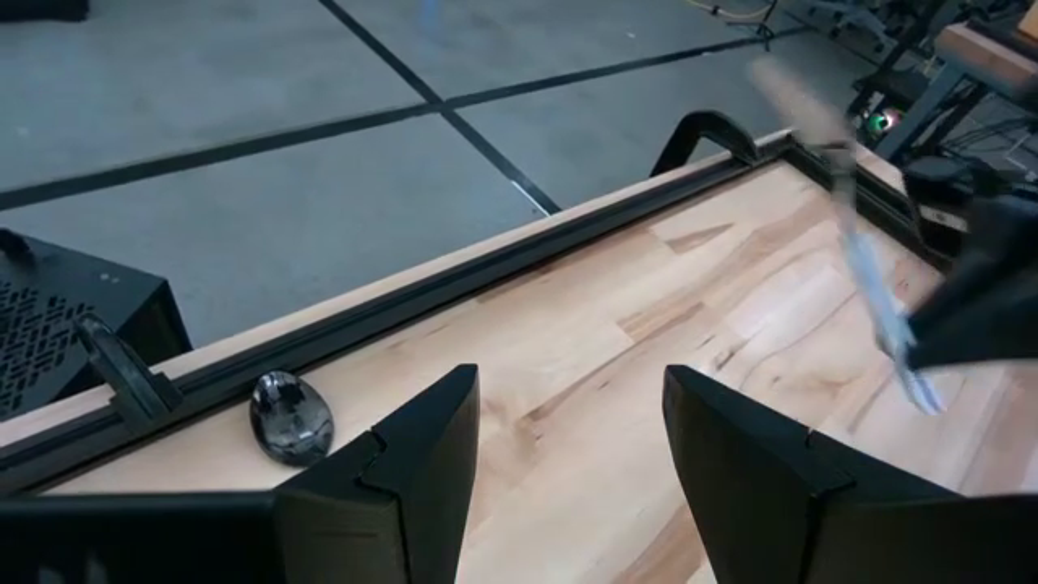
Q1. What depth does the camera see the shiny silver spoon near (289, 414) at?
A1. 27.2 cm

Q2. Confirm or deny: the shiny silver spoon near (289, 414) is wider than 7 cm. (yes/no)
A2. no

